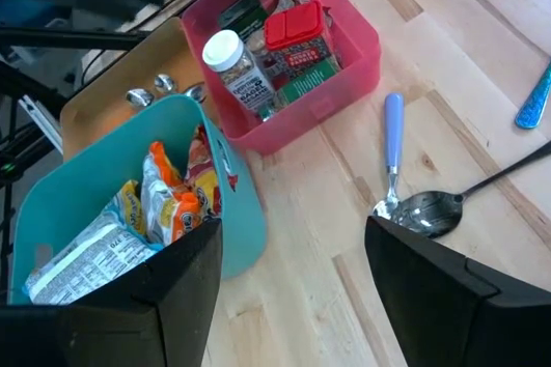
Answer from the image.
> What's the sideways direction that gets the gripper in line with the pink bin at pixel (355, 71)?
right
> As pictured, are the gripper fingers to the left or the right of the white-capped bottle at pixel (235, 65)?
right
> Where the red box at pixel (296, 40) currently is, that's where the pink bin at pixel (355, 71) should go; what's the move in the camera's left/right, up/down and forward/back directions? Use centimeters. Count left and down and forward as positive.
(+6.0, -3.6, +1.2)
